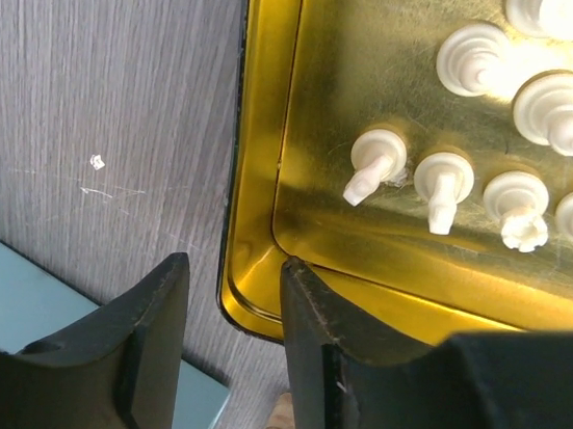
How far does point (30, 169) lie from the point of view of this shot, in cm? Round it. It's 22 cm away.
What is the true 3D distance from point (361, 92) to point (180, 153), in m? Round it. It comes to 0.08 m.
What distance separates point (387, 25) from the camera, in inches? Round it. 6 in.
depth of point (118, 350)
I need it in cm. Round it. 7 cm or so.
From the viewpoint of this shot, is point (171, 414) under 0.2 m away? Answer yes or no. yes
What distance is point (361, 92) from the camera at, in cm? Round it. Close to 15 cm.
